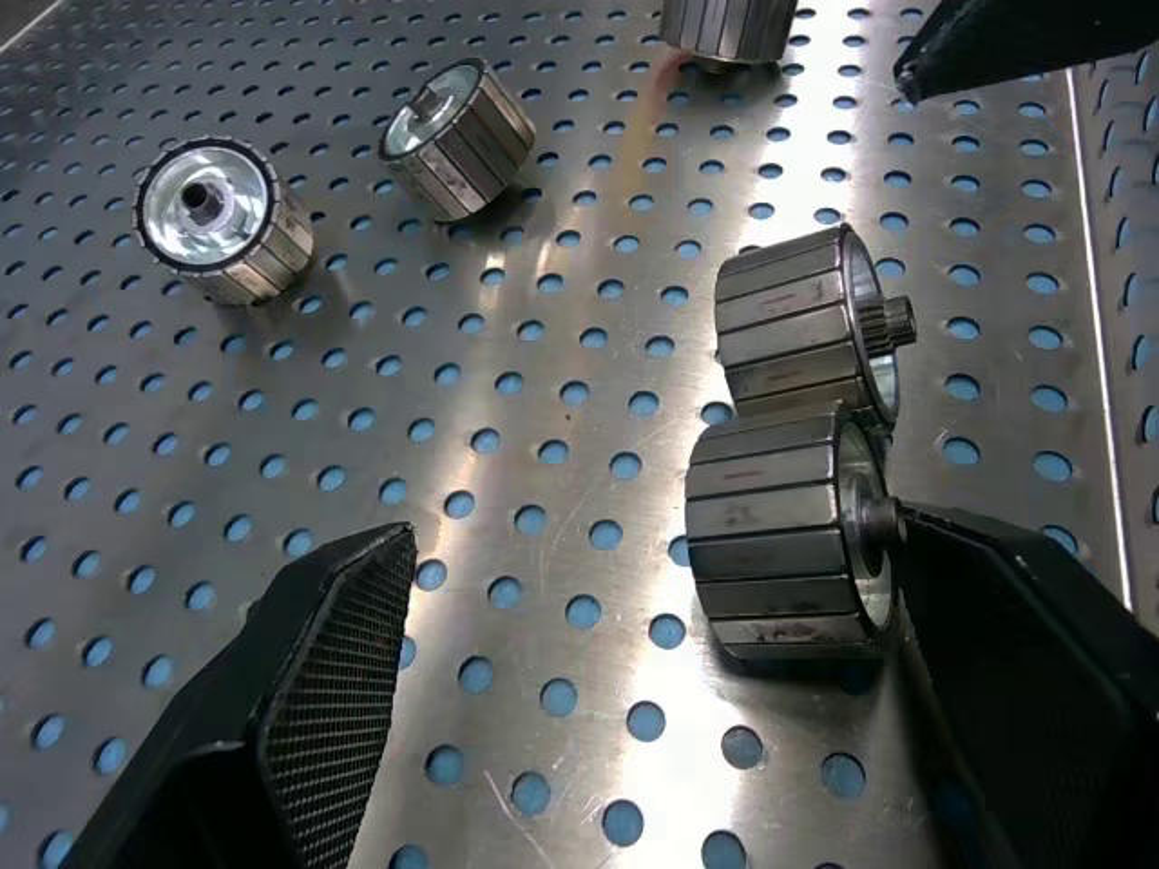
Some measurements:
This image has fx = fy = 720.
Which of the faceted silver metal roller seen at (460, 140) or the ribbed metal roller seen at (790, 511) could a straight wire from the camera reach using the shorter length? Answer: The ribbed metal roller.
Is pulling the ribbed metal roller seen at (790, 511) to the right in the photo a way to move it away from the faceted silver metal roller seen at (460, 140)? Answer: Yes.
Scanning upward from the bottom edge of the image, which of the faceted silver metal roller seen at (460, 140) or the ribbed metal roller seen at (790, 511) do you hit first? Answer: The ribbed metal roller.
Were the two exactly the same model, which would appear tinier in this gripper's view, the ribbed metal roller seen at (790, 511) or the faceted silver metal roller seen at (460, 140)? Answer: The faceted silver metal roller.
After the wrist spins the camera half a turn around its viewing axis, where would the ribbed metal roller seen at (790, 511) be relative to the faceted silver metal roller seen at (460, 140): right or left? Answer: Left.
